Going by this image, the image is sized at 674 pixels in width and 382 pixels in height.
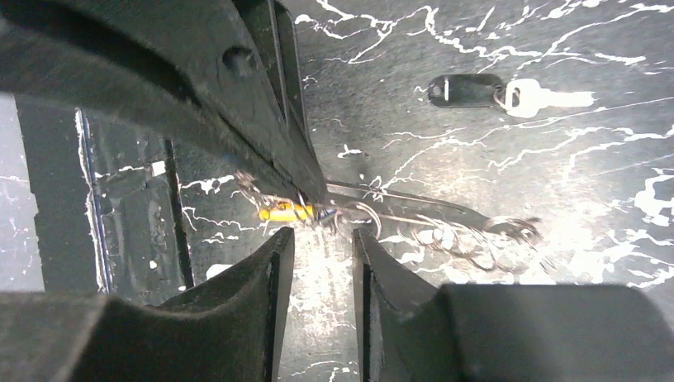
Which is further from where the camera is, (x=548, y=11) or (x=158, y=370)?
(x=548, y=11)

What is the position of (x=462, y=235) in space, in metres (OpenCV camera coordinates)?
(0.085, 0.030, 0.240)

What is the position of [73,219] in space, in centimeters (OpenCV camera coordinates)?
(-20.9, 2.3, 28.3)

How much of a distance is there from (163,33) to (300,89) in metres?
0.081

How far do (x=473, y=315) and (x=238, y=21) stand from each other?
0.260ft

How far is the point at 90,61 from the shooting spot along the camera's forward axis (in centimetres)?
7.5

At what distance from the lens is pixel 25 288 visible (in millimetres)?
290

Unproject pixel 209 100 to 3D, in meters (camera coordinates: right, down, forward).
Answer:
(-0.036, -0.025, 0.101)

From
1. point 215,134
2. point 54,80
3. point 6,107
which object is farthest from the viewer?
point 6,107

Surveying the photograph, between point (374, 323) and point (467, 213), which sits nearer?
point (374, 323)

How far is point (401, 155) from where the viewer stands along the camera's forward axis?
246mm

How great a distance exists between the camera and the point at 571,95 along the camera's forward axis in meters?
0.230

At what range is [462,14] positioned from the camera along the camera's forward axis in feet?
0.789

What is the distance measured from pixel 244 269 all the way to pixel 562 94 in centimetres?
23.4

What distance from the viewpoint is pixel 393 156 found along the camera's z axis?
0.247 m

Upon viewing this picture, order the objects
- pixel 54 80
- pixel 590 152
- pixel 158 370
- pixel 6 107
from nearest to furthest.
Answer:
pixel 158 370
pixel 54 80
pixel 590 152
pixel 6 107

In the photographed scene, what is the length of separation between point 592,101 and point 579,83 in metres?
0.014

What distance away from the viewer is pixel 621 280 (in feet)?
0.738

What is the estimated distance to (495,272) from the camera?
0.237 meters

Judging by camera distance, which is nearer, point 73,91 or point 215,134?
point 73,91

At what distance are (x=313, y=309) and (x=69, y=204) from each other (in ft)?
0.692

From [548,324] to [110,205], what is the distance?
0.318 meters

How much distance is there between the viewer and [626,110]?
22.5 centimetres
